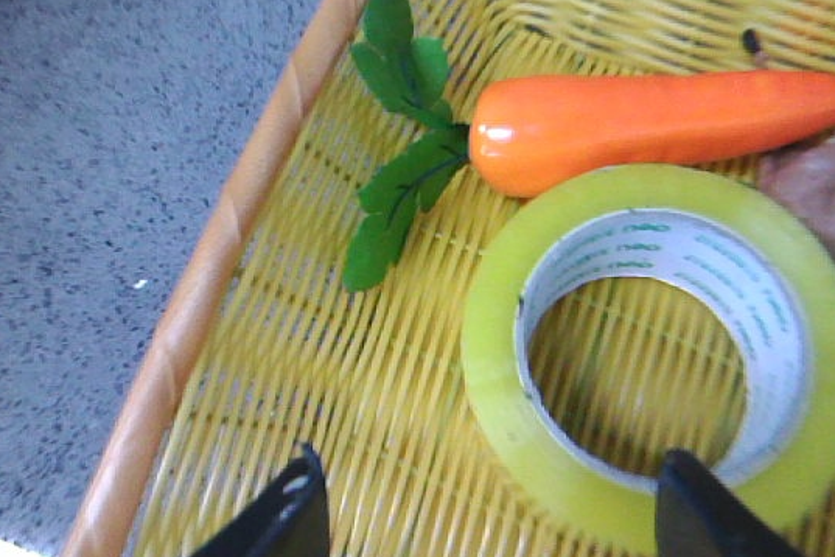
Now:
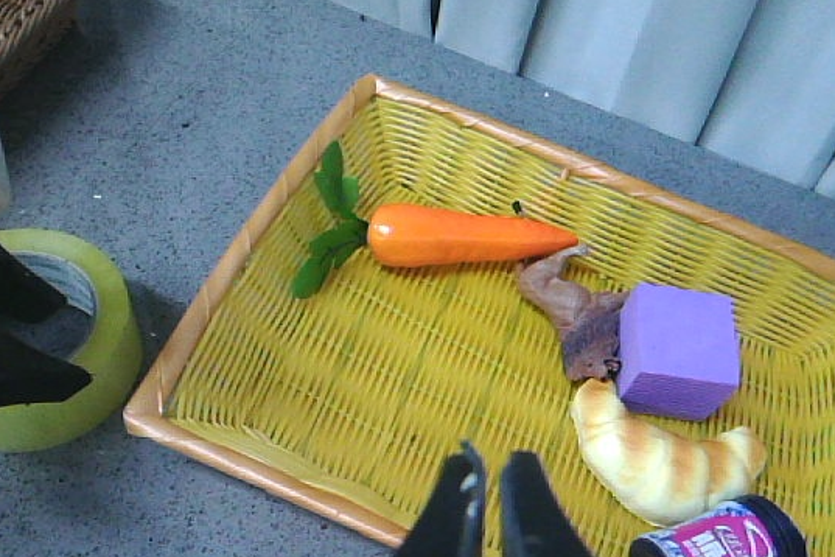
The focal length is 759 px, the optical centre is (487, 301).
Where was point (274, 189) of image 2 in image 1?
[276, 96]
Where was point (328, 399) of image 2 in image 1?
[435, 470]
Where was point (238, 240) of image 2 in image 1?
[216, 221]
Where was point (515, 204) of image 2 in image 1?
[747, 37]
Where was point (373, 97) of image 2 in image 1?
out of view
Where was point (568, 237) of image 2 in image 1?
out of view
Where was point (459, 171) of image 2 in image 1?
out of view
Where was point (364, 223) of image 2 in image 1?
[462, 127]
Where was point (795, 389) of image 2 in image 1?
out of view
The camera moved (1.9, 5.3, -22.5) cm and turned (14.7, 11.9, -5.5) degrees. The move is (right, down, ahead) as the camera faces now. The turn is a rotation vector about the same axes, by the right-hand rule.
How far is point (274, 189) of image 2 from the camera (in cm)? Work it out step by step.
Match in image 1: (276, 96)
Lens distortion: small
Without the rotation = (276, 96) rotated by (-14.7, -11.9, 5.5) degrees = (118, 260)
Shift in x = 118 − 274 = -156 px
Pixels from centre = 118 − 487 = -369 px
Depth = (focal length × move right − pixels from centre × move ahead) ÷ shift = (759 × 1.9 − (-369) × (-22.5)) ÷ (-156) = (1442.1 − 8302.5) ÷ (-156) = -6860.4 ÷ (-156) = 44.0 cm
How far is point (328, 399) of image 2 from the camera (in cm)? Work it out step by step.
Match in image 1: (435, 470)
Lens distortion: small
Without the rotation = (435, 470) rotated by (-14.7, -11.9, 5.5) degrees = (229, 690)
Shift in y = 690 − 399 = 291 px
Pixels from centre = 690 − 301 = 389 px
Depth = (focal length × move down − pixels from centre × move ahead) ÷ shift = (759 × 5.3 − 389 × (-22.5)) ÷ 291 = (4022.7 − (-8752.5)) ÷ 291 = 12775.2 ÷ 291 = 43.9 cm
